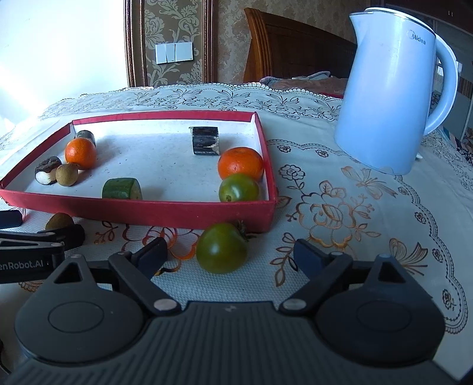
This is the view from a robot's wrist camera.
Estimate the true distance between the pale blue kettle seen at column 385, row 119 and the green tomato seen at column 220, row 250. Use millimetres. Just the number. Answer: 266
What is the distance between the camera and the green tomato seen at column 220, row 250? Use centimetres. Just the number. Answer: 13.1
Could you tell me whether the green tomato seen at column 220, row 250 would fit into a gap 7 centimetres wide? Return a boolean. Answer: True
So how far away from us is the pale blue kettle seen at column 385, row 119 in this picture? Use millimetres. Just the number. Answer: 229
